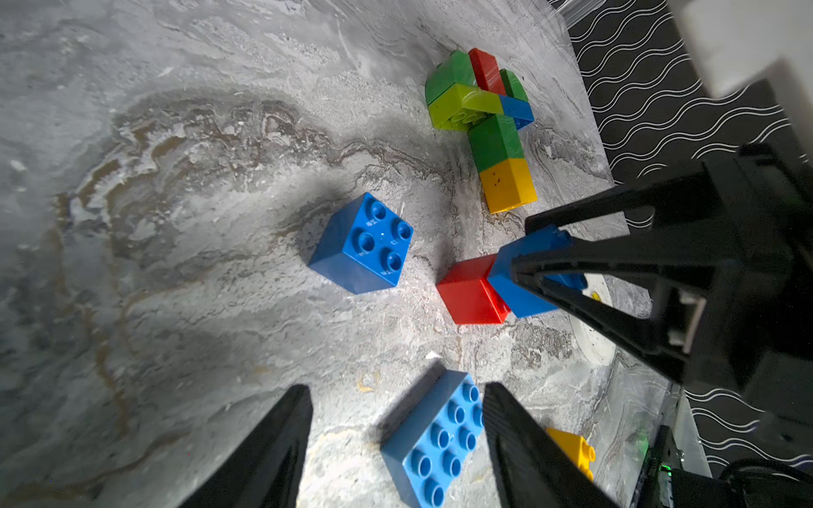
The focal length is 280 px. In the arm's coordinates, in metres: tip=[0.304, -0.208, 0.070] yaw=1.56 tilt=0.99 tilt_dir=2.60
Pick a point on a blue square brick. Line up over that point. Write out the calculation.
Blue square brick: pixel (360, 255)
Spot straight below the gripper: (325, 384)
Gap right in the image ≈ -0.008 m, ignoring height (the point only appears right of the landing spot because of the viewpoint)
Gap up in the image ≈ 0.051 m
Image right, in the arm's axes = (cos(yaw), sin(yaw)) = (cos(1.56), sin(1.56)) = (0.011, 1.000)
Image up, in the arm's axes = (-sin(yaw), cos(yaw)) = (-1.000, 0.011)
Move = gap right × image right + gap up × image up = -0.008 × (0.011, 1.000) + 0.051 × (-1.000, 0.011) = (-0.051, -0.007) m
New position = tip + move = (0.304, -0.208) + (-0.051, -0.007) = (0.253, -0.215) m
Length of the move = √((-0.051)² + (-0.007)²) = 0.051 m
Lined up before moving (within 0.02 m)? 0.051 ≥ 0.02, so no
